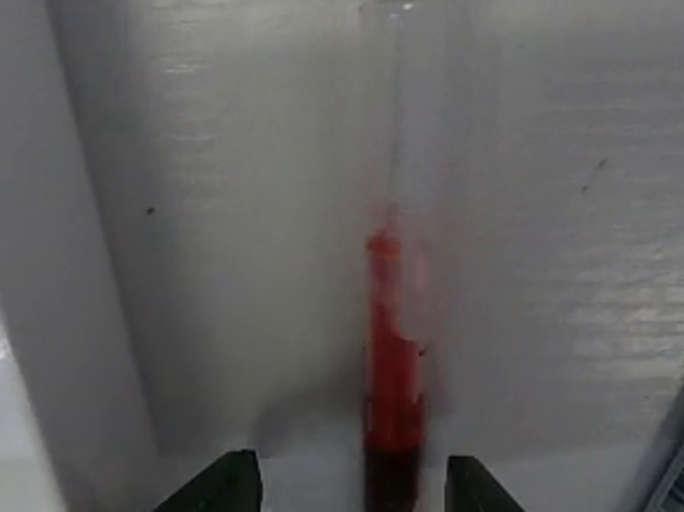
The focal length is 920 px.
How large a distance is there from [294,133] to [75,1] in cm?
3.4

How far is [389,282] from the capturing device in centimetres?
13.8

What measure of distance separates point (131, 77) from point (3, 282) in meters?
0.040

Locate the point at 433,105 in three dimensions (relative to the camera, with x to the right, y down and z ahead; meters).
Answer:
(0.013, -0.021, 0.131)

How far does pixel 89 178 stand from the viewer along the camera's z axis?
0.136 meters

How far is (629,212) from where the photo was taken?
0.135 metres

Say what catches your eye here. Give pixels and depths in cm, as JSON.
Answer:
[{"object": "red pen", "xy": [394, 482], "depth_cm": 14.7}, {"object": "tray wall", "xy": [61, 273], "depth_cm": 12.2}]

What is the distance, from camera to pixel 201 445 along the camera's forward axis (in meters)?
0.154

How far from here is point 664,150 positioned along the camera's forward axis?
0.429 feet

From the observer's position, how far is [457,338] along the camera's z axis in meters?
0.144

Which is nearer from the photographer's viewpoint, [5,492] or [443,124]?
[443,124]

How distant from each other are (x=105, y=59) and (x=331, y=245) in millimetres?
41

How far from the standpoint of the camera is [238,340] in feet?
0.479

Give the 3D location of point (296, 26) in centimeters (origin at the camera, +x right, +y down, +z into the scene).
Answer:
(-0.6, -3.1, 12.8)

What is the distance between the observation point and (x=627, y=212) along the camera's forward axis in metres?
0.135

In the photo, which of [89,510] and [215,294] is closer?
[89,510]
